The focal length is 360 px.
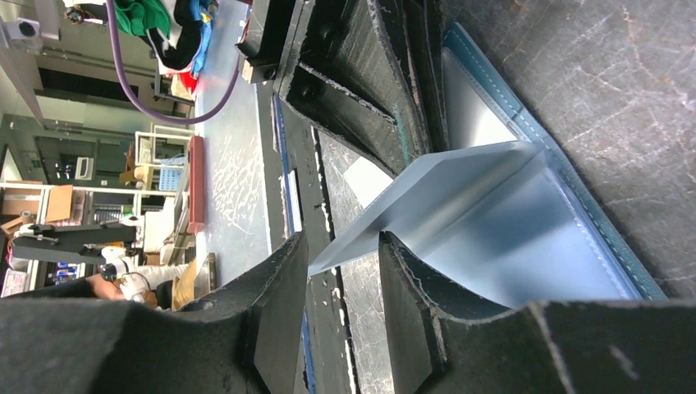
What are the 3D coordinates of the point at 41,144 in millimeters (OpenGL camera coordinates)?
(-3865, 687, -4455)

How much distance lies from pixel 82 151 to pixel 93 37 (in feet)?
5.099

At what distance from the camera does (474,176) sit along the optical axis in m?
0.127

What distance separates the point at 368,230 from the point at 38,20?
0.929 m

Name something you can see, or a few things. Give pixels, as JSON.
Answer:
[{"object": "lifted sleeve leaf", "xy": [428, 198]}]

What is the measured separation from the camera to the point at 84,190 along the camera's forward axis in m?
3.190

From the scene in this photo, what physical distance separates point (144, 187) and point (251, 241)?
440.5 cm

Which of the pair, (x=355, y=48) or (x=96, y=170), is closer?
(x=355, y=48)

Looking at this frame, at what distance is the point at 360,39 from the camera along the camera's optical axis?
14.7 cm

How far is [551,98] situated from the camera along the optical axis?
13.0 centimetres

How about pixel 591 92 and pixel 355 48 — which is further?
pixel 355 48

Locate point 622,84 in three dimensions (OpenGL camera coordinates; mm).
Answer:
(87, 36, -111)

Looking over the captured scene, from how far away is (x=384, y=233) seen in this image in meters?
0.137

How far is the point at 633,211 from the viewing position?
107mm

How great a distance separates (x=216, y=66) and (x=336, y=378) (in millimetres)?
639

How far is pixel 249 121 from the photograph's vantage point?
18.21 inches

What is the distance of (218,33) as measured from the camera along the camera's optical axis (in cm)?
69.0

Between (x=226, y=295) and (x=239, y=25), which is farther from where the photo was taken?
(x=239, y=25)
